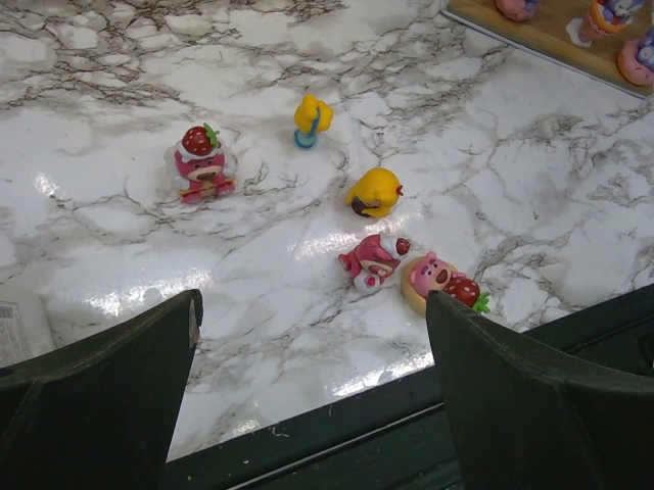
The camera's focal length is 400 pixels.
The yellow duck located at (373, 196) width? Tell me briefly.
Best guess: 0.035 meters.

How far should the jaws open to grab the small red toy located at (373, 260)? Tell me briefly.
Best guess: 0.036 meters.

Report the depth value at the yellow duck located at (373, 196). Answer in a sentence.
The yellow duck located at (373, 196) sits about 0.330 meters away.

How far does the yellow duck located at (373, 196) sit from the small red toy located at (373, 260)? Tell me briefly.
0.053 meters or so.

